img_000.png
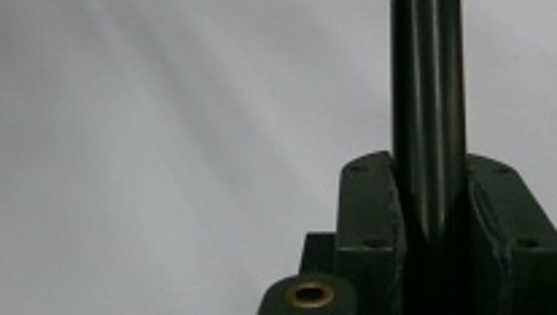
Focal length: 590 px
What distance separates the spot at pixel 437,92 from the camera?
Approximately 80 millimetres.
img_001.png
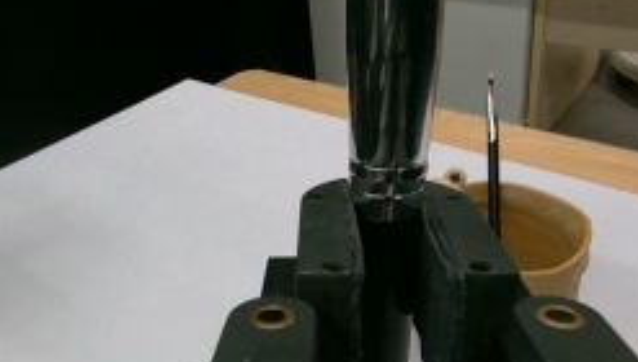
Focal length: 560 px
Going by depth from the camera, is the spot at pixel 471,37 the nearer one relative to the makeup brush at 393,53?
nope
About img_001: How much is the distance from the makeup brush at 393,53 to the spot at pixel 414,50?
Just about 3 millimetres.
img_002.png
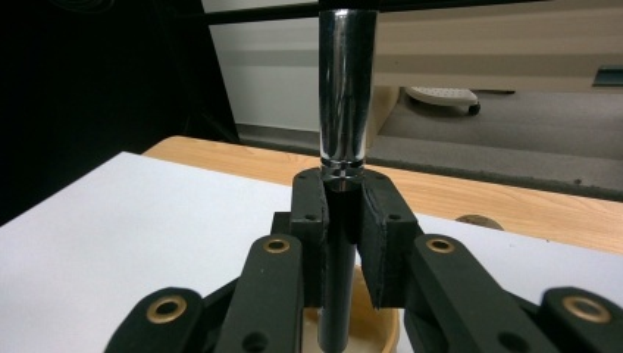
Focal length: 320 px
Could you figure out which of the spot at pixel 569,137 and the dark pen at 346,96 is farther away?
That's the spot at pixel 569,137.
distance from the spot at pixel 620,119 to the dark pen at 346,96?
roughly 2029 millimetres
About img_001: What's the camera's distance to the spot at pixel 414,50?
It's 72 millimetres away.
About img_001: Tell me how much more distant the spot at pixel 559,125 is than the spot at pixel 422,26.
Something like 1642 millimetres.
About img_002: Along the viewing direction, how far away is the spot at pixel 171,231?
Depth: 362 millimetres.
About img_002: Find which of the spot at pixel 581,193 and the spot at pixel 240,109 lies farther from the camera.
The spot at pixel 240,109 sits farther back.
